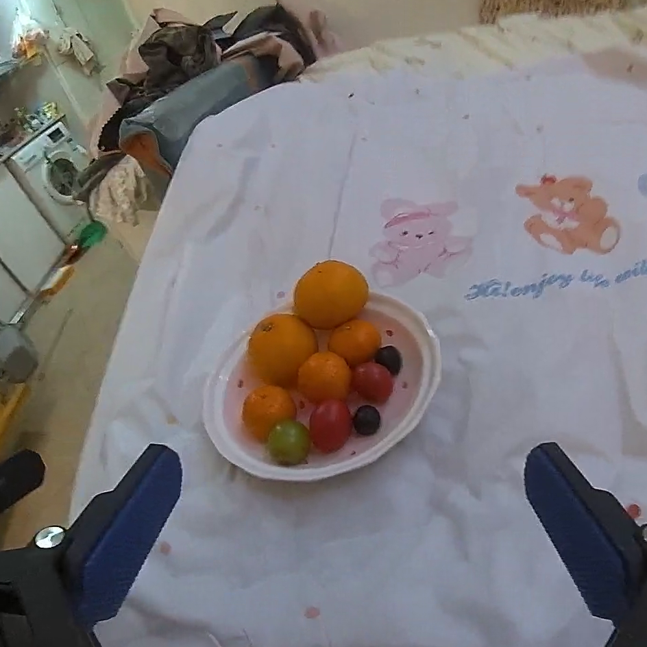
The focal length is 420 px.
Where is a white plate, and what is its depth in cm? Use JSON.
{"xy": [401, 325], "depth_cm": 35.7}
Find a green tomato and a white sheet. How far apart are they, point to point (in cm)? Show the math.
Green tomato: at (287, 442), depth ≈ 29.1 cm
White sheet: at (394, 587), depth ≈ 21.5 cm
Difference across the image ≈ 10.1 cm
Depth difference = 29.1 - 21.5 = 7.6 cm
Total distance = √(difference across the image² + depth difference²) = √(10.1² + 7.6²) = 12.6 cm
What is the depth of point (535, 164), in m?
0.463
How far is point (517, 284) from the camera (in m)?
0.350
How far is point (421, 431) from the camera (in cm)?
29.6
